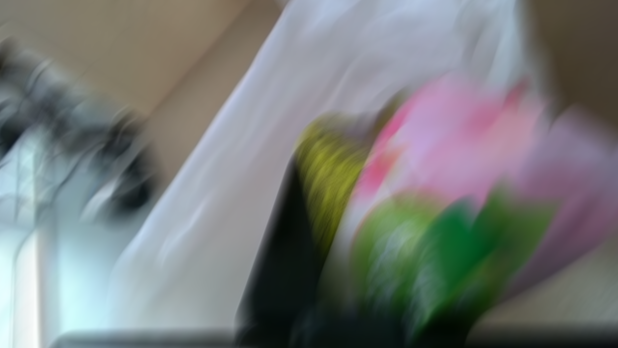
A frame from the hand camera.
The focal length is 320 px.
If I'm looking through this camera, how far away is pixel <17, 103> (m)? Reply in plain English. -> The z-distance from the camera to pixel <17, 103> is 1.25 m.
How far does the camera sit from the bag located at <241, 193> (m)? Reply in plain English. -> From where the picture was taken, the bag located at <241, 193> is about 0.25 m away.
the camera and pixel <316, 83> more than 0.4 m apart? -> no
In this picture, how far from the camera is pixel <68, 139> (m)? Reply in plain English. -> Pixel <68, 139> appears at a camera distance of 1.43 m.
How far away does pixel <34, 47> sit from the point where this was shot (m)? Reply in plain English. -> The depth of pixel <34, 47> is 0.42 m.
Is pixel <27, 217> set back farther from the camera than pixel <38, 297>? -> yes
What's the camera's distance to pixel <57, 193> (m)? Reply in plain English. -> In camera coordinates, pixel <57, 193> has a depth of 2.26 m.
